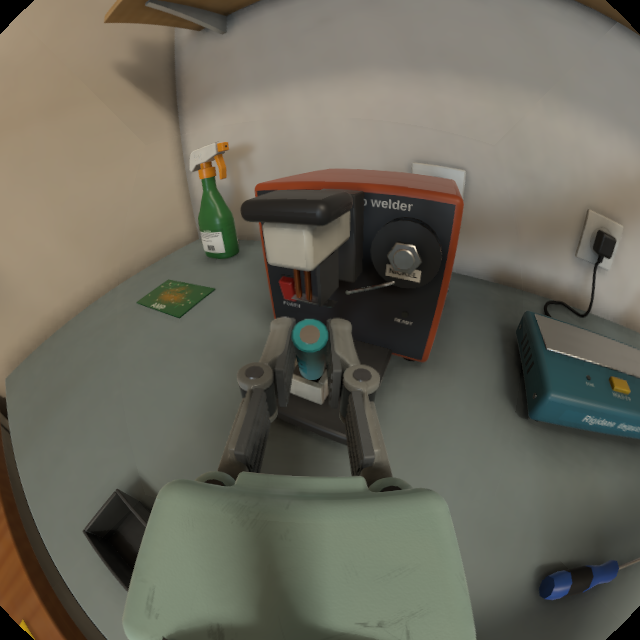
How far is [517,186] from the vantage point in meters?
0.27

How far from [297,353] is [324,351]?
0.01 metres

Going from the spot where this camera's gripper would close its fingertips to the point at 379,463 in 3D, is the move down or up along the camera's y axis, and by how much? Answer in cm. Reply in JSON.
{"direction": "down", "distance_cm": 2.9}

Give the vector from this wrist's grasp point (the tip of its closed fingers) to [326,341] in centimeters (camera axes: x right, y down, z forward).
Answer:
(0.8, -0.6, -1.1)

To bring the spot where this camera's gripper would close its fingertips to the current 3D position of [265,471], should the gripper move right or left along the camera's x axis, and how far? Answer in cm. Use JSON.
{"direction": "left", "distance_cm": 3.4}

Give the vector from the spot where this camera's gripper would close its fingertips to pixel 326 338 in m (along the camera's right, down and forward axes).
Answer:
(0.008, -0.008, -0.011)

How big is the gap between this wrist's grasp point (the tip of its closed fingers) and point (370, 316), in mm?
102

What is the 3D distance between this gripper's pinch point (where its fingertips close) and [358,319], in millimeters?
105

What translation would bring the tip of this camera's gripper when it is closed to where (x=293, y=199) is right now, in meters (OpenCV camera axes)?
(-0.007, -0.070, -0.029)

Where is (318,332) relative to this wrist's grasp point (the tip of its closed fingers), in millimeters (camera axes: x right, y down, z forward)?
(4, -11, -10)

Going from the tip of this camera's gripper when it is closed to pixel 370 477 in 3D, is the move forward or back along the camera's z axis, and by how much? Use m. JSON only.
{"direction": "back", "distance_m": 0.066}

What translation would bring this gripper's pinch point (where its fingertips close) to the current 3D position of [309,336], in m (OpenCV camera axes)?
(0.000, -0.009, -0.011)

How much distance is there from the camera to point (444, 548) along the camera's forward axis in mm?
33

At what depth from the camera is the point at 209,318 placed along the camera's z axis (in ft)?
1.04

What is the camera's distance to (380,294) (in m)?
0.21

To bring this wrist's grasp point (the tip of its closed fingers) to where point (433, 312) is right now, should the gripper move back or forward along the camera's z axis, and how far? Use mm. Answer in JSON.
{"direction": "forward", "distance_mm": 57}

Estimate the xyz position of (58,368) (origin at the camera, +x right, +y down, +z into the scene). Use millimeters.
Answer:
(-386, 72, 236)

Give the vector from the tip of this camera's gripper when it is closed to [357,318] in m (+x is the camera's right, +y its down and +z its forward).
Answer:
(0.039, -0.018, 0.095)

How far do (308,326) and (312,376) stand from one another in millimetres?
55

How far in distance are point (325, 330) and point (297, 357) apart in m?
0.03
